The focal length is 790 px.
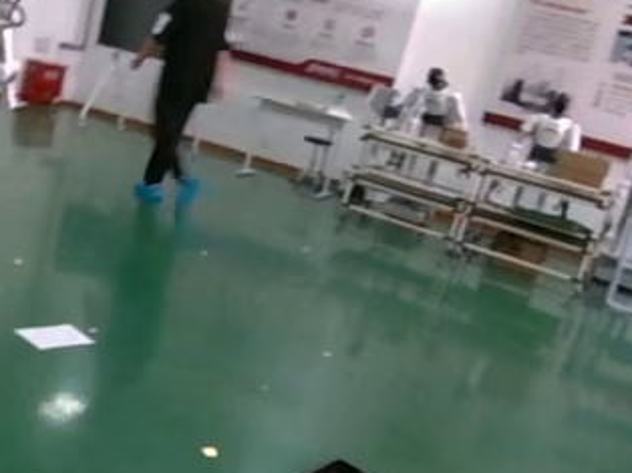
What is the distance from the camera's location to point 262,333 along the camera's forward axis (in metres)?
3.59

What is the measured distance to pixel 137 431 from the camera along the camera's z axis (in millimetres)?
2339

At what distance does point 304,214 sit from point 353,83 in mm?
1366

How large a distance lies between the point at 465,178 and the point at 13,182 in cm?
369.1

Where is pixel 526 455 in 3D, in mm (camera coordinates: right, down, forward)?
(792, 834, 3026)

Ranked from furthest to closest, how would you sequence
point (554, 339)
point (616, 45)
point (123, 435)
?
1. point (616, 45)
2. point (554, 339)
3. point (123, 435)

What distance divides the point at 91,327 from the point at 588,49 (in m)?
5.17

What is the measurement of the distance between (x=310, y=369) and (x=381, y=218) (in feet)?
13.26

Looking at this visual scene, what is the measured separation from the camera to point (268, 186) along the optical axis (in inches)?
302.18

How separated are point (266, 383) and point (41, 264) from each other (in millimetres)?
1340

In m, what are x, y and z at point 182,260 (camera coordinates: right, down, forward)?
(-0.760, 0.138, 4.418)

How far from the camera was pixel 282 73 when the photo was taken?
763.8cm

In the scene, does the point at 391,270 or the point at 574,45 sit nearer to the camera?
the point at 391,270

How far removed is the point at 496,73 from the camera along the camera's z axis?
22.998 feet

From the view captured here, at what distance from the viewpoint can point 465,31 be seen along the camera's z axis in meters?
7.09

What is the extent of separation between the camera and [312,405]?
2928mm

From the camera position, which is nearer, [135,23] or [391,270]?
[391,270]

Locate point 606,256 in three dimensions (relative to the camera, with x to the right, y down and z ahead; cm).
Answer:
(234.0, 17.2, 661.6)

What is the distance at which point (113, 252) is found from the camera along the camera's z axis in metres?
4.21

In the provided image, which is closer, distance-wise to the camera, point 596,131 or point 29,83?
point 596,131

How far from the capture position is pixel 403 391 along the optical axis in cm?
335.3

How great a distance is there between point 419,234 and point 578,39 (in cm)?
205.8

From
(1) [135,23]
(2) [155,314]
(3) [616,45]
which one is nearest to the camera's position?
(2) [155,314]
